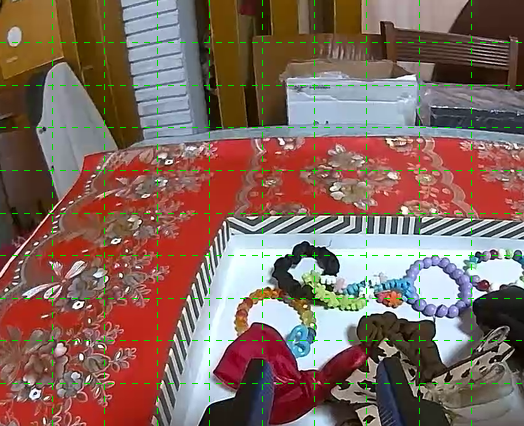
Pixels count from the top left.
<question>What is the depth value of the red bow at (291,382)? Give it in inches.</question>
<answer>8.5 inches</answer>
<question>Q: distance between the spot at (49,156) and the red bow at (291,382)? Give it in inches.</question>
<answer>44.6 inches</answer>
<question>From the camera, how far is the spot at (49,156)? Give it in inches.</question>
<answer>42.3 inches</answer>
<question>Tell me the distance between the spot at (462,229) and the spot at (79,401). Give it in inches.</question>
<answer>14.2 inches</answer>
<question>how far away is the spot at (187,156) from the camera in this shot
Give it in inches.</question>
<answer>23.9 inches</answer>
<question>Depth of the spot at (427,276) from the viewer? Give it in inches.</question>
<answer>12.5 inches</answer>
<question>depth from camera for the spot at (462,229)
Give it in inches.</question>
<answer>12.9 inches</answer>
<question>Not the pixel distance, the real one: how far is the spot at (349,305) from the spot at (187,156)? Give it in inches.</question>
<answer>15.8 inches</answer>
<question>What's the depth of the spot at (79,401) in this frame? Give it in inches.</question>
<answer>9.8 inches</answer>
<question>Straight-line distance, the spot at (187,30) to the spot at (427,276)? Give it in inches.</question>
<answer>42.9 inches</answer>
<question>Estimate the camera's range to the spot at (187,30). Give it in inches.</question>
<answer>44.0 inches</answer>
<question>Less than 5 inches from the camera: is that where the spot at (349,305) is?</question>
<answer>no</answer>
